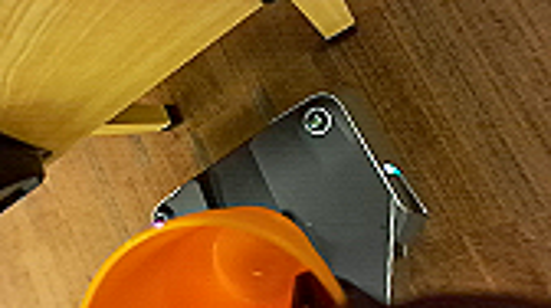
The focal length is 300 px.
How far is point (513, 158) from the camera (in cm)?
67.8
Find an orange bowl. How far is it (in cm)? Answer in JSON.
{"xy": [214, 263], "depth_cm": 16.7}
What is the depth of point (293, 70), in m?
0.882
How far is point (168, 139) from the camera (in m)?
1.156
